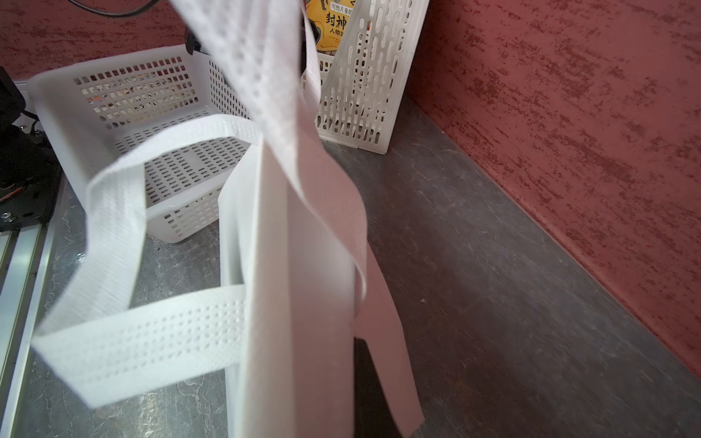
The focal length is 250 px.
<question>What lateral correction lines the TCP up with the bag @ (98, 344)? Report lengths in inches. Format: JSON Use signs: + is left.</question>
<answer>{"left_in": 2.8}</answer>
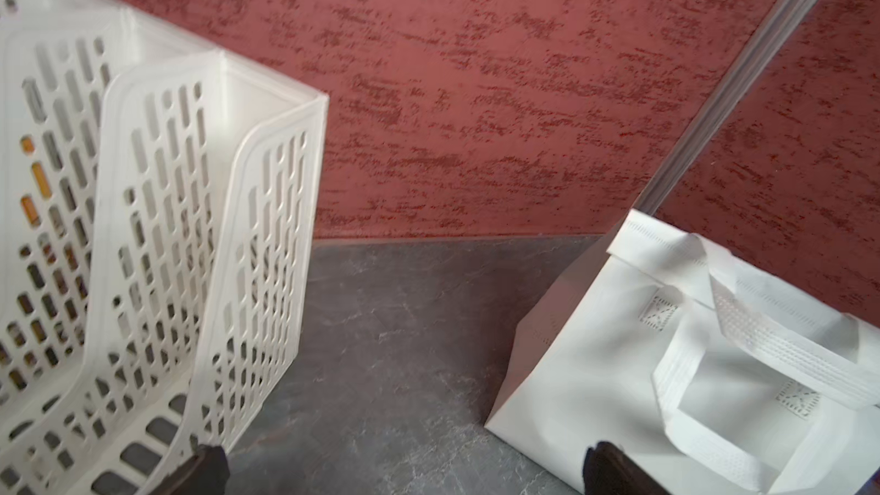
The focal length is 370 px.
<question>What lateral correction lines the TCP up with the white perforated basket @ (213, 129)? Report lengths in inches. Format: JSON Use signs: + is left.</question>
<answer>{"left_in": 5.4}</answer>
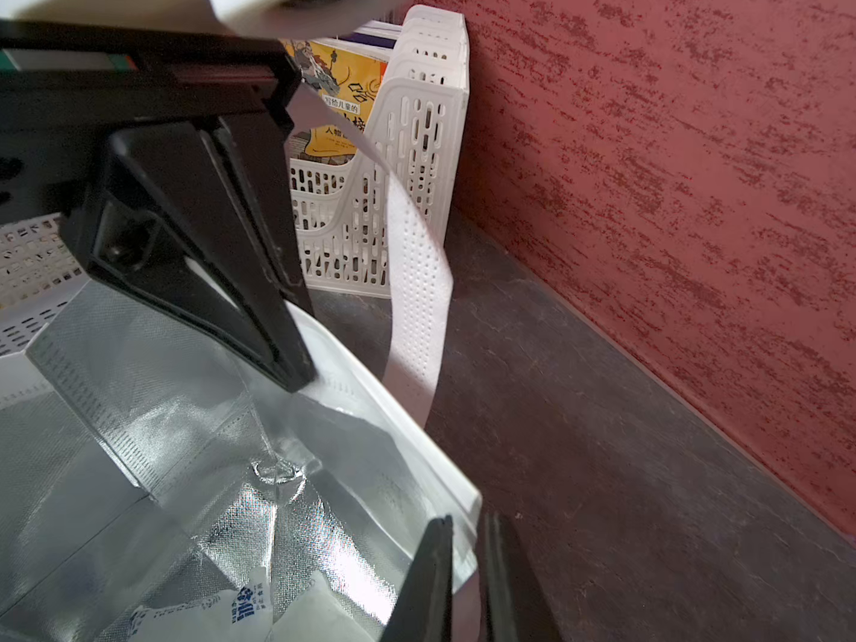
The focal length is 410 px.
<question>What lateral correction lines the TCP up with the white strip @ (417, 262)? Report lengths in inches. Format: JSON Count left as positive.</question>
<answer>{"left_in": 0.7}</answer>
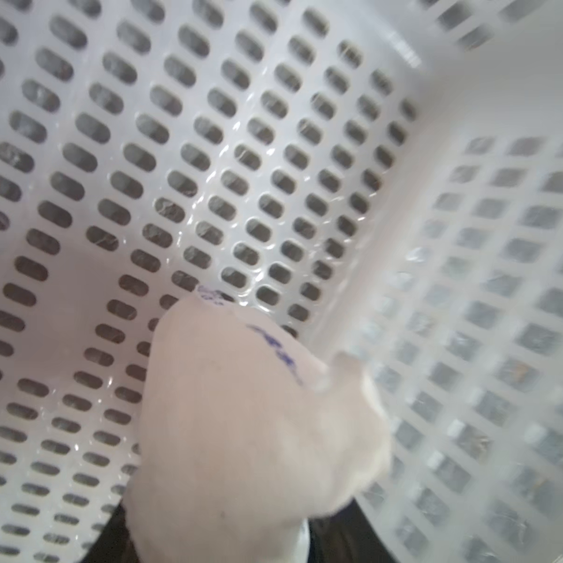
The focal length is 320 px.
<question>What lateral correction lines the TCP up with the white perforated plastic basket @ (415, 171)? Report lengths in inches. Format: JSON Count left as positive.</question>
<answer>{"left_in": -2.8}</answer>
